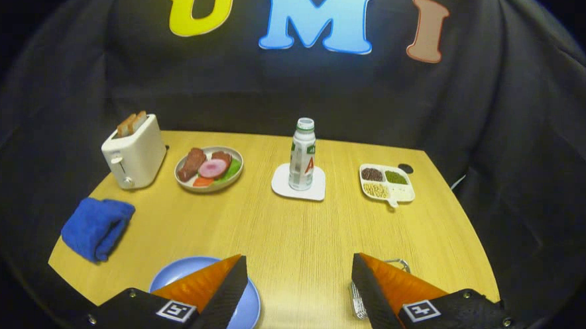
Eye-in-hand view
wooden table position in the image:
(299,239)
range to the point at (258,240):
417mm.
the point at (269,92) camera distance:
679mm.
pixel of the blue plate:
(246,316)
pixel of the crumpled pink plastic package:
Can't see any crumpled pink plastic package.
